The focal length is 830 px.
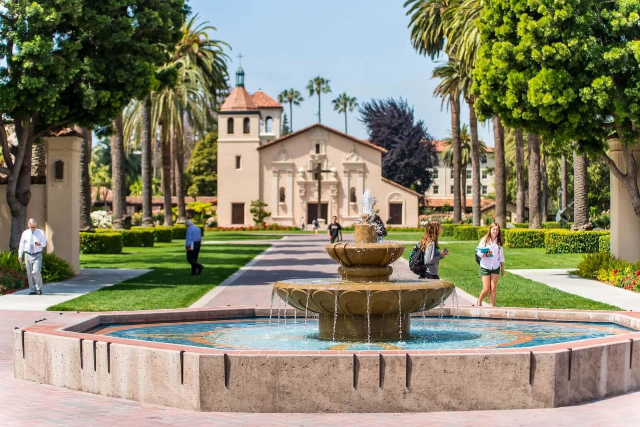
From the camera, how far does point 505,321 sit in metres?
11.5

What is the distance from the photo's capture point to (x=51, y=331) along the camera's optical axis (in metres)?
8.88

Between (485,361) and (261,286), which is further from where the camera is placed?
(261,286)

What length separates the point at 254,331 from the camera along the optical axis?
1064cm

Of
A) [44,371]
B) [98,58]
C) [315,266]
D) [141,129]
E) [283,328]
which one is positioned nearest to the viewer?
[44,371]

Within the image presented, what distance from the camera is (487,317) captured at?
11789 mm

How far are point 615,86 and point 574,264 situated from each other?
7.68 metres

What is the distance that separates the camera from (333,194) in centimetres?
7806

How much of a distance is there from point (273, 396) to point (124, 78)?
15308 mm

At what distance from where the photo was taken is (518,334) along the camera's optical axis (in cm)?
1013

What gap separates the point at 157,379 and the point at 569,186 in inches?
2780

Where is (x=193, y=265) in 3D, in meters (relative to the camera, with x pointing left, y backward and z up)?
(3.48, -22.73, -1.41)

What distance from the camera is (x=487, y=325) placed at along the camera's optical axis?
1121 cm

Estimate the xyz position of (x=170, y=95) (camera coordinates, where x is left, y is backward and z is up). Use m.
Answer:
(8.20, -45.47, 6.44)

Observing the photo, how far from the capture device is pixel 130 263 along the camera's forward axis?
27.2 metres

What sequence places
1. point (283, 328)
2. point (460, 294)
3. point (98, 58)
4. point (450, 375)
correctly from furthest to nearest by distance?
1. point (98, 58)
2. point (460, 294)
3. point (283, 328)
4. point (450, 375)

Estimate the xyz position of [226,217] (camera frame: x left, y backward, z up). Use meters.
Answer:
(8.73, -77.31, -0.37)

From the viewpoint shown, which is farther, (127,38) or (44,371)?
(127,38)

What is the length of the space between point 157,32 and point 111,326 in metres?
13.2

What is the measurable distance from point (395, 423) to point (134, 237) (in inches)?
1320

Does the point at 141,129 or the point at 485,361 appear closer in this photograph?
the point at 485,361

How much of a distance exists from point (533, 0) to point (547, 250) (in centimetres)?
1446

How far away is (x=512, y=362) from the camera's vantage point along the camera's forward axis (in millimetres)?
7117
